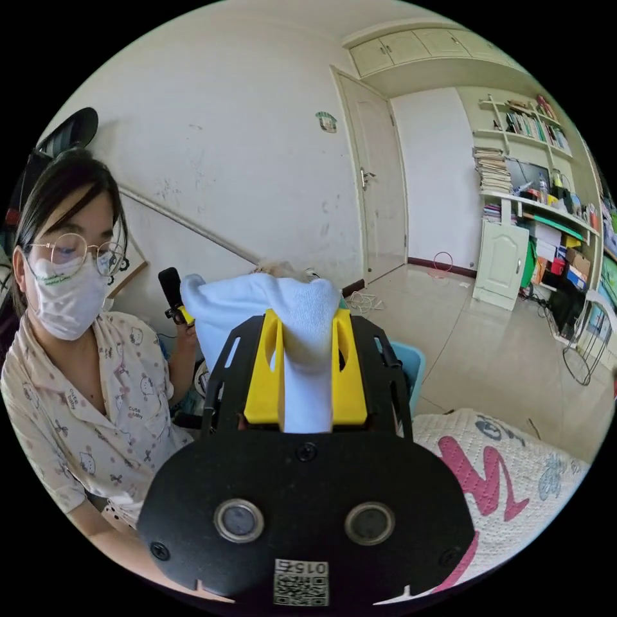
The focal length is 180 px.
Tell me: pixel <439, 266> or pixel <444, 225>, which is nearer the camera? Pixel <444, 225>.
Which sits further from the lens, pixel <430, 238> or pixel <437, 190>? Pixel <430, 238>.
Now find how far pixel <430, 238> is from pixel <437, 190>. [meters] 0.7 meters.
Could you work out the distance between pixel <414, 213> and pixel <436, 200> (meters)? 0.4 meters.
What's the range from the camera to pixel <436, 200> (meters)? 1.8 meters.
